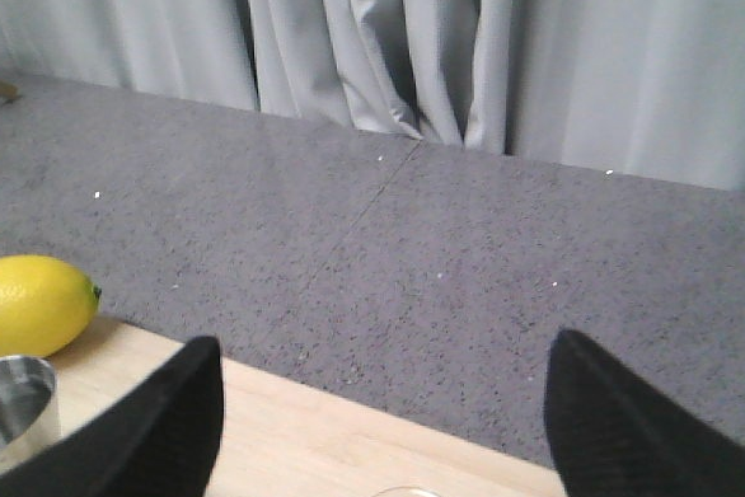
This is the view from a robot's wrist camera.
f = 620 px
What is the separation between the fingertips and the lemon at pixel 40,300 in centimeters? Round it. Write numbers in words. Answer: Thirty-two centimetres
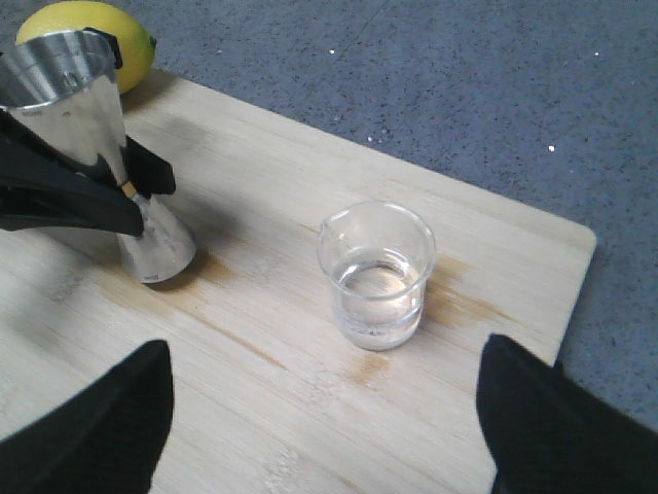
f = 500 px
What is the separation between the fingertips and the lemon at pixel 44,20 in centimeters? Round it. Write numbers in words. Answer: Thirty-two centimetres
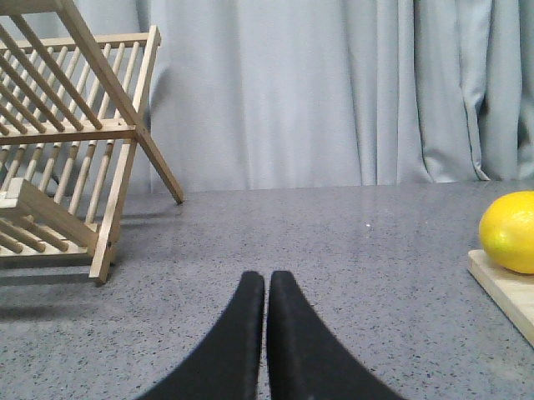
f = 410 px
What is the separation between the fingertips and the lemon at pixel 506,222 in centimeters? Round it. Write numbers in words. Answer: Twenty-eight centimetres
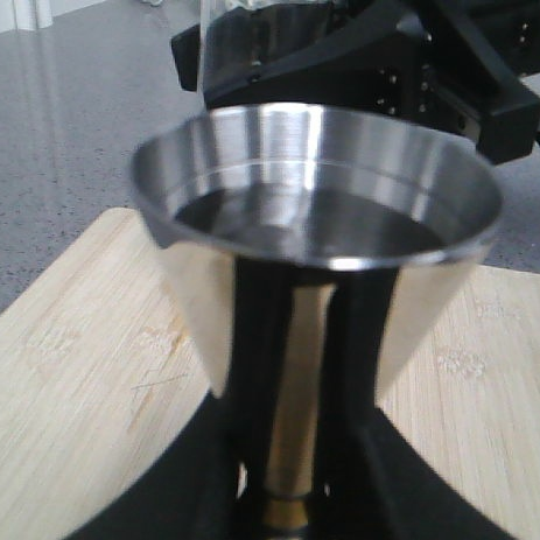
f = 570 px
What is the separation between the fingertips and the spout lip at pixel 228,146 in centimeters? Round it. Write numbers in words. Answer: Six centimetres
